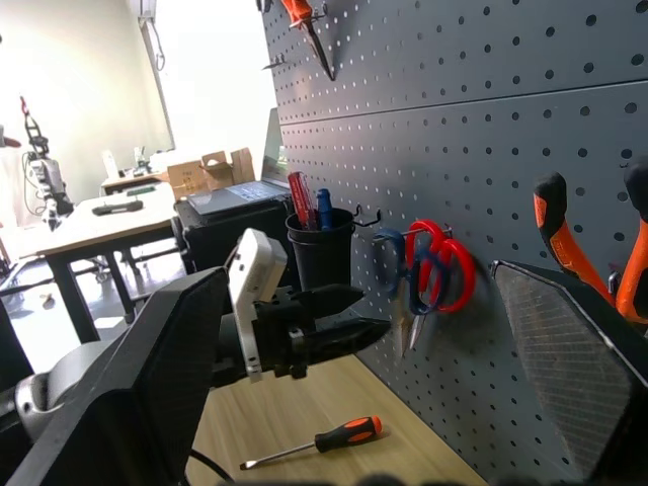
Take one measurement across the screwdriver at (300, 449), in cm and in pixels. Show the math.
Actual span ≈ 18.0 cm
Opposite edges: (243, 469), (381, 423)
Apparent span = √((381 − 243)² + (469 − 423)²) = 145 px
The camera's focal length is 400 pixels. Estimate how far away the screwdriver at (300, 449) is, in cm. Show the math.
Distance from the camera = focal length × actual span ÷ apparent span = 400 × 18.0 ÷ 145 = 49.7 cm
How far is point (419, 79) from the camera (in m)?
0.351
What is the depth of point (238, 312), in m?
0.306
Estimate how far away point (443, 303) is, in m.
0.395
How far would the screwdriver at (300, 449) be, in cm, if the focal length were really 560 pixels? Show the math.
Distance from the camera = focal length × actual span ÷ apparent span = 560 × 18.0 ÷ 145 = 69.5 cm
